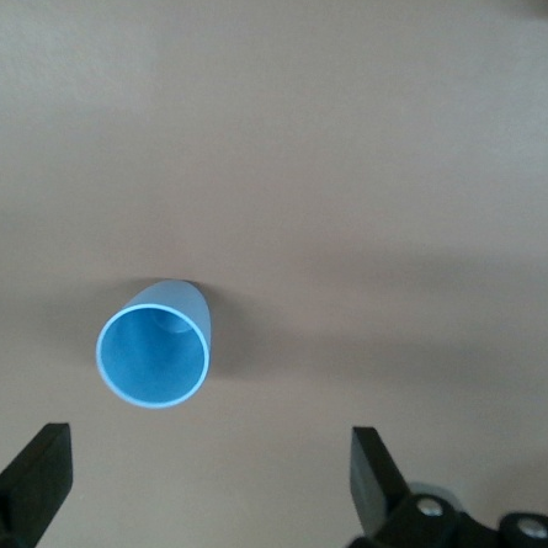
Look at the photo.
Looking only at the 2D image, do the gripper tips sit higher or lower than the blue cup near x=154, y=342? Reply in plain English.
In the 2D image, the gripper tips appear lower than the blue cup near x=154, y=342.

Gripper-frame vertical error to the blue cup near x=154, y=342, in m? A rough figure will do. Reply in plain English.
In gripper coordinates, the vertical correction needed to align with the blue cup near x=154, y=342 is 0.04 meters down.

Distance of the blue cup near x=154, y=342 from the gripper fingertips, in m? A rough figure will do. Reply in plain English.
The blue cup near x=154, y=342 sits 0.26 meters from the gripper's fingertips.

